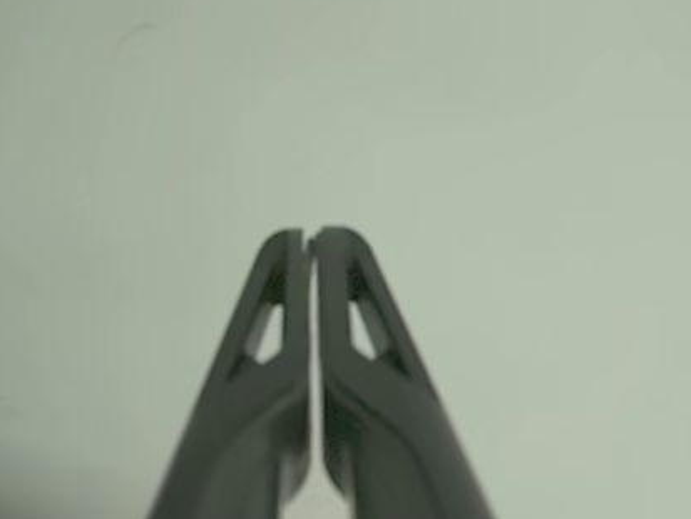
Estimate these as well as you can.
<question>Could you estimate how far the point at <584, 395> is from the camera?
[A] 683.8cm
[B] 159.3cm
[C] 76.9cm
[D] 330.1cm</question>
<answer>[C]</answer>
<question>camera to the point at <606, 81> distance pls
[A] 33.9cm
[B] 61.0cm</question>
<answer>[B]</answer>
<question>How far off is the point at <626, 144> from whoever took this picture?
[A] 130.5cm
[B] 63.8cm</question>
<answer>[B]</answer>
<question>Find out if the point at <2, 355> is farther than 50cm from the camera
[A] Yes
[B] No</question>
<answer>[A]</answer>
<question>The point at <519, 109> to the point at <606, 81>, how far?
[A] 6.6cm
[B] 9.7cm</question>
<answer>[A]</answer>
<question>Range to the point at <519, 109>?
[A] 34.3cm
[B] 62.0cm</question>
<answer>[B]</answer>
